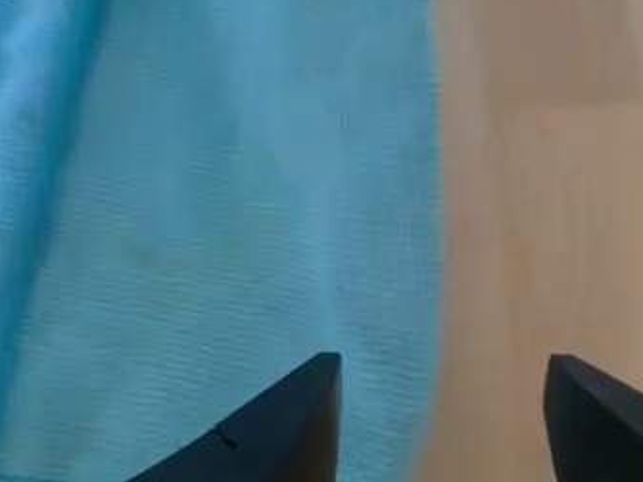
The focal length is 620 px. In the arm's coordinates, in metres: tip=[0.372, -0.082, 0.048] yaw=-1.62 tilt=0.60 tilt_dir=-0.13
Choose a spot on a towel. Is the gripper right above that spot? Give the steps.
Towel: at (106, 181)
Going straight down, the gripper lands at: (419, 404)
Offset right in the image ≈ -0.083 m
Offset up in the image ≈ 0.059 m
Image right, in the arm's axes = (cos(yaw), sin(yaw)) = (cos(-1.62), sin(-1.62)) = (-0.049, -0.999)
Image up, in the arm's axes = (-sin(yaw), cos(yaw)) = (0.999, -0.049)
Move = offset right × image right + offset up × image up = -0.083 × (-0.049, -0.999) + 0.059 × (0.999, -0.049) = (0.063, 0.080) m
Goal = tip + move = (0.372, -0.082) + (0.063, 0.080) = (0.435, -0.002) m
Length of the move = √(0.063² + 0.080²) = 0.102 m
Lined up (within 0.02 m)? 0.102 ≥ 0.02, so no
